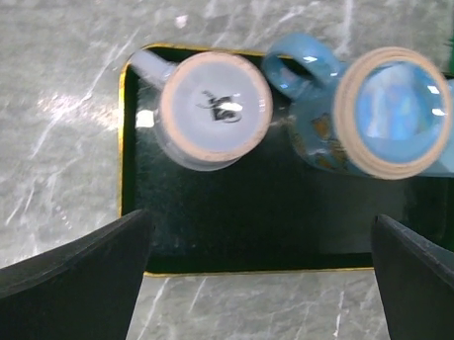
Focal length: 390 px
[request] Numbering them 1 and 2 from the left in this photo, which gets number 1, the blue cup at (372,117) or the grey-white cup at (214,103)?
[reply] The grey-white cup.
[request] If a wiper moved rightward across the whole photo, which would it pass later, the blue cup at (372,117) or the grey-white cup at (214,103)?
[reply] The blue cup.
